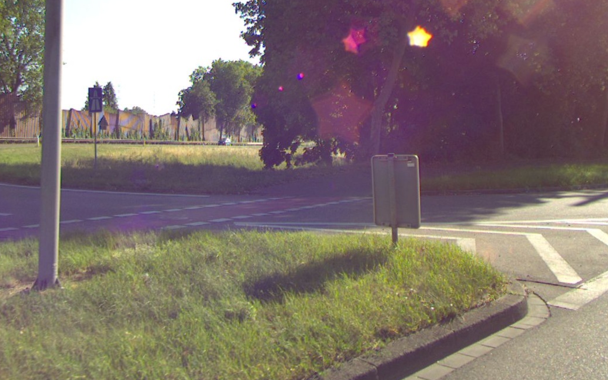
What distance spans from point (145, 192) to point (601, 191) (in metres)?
12.9

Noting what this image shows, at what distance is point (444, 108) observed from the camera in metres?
33.7

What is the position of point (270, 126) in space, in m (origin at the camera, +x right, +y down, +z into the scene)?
(-2.15, -3.81, 36.64)

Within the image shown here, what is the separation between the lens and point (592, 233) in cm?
1017

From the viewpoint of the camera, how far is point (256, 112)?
36746mm

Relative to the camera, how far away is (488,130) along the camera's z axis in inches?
1340

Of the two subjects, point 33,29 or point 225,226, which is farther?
point 33,29

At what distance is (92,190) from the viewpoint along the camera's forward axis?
15.8m

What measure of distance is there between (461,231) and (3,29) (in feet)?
186

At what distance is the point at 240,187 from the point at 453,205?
239 inches

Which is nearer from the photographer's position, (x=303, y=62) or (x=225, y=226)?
(x=225, y=226)

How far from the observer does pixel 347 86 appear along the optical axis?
36.0 meters

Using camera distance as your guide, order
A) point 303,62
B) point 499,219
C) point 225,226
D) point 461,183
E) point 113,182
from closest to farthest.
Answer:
1. point 225,226
2. point 499,219
3. point 113,182
4. point 461,183
5. point 303,62

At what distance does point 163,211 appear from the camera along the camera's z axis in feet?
37.5

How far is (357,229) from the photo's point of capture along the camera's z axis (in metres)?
9.72

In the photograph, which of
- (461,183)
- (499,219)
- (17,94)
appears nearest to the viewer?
(499,219)

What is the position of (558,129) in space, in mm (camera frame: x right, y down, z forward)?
(14898, -3639, 38082)

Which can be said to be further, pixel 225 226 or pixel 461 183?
pixel 461 183

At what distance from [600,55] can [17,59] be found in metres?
52.2

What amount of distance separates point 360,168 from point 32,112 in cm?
5036

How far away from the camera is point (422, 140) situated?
28.9 meters

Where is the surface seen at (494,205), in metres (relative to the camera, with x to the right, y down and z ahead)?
(4.05, 0.29, 13.83)

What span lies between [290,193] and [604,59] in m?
26.8
